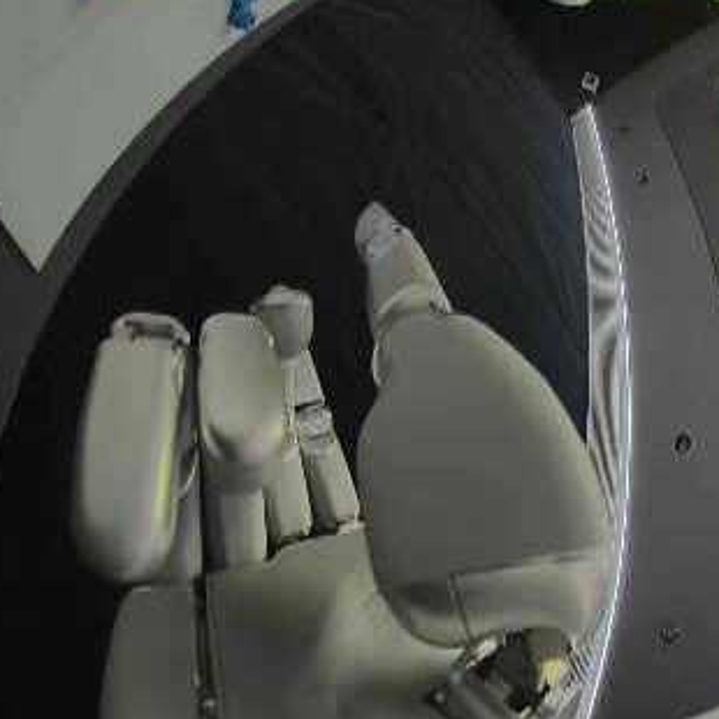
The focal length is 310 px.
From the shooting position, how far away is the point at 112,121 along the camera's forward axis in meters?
0.15

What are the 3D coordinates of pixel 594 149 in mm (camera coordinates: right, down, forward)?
(2014, -1435, 1981)

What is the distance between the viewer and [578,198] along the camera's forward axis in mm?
1980

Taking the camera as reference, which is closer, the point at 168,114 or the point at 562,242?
the point at 168,114

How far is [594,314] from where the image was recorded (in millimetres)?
1704

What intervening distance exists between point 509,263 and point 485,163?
14.76 inches

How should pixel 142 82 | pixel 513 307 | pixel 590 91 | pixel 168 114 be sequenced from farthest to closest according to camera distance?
1. pixel 590 91
2. pixel 513 307
3. pixel 168 114
4. pixel 142 82

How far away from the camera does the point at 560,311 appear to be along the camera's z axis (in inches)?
58.00

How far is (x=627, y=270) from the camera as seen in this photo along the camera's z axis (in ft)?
5.17

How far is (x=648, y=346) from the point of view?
1351 millimetres

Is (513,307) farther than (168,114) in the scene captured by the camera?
Yes

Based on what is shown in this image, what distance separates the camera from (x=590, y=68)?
1823mm

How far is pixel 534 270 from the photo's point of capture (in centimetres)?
135.2

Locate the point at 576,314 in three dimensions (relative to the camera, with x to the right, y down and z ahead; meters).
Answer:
(1.319, -0.215, 1.622)

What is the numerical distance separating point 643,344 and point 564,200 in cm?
92.8

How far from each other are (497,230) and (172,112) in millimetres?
1254

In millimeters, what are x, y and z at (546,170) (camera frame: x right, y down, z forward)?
(1183, -959, 1630)

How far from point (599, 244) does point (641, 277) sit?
410mm

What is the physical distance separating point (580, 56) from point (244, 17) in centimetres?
315.3

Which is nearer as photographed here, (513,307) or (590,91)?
(513,307)

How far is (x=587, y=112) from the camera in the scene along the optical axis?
2097 millimetres

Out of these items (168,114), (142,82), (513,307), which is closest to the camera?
(142,82)

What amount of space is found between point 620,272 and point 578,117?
1.57 meters
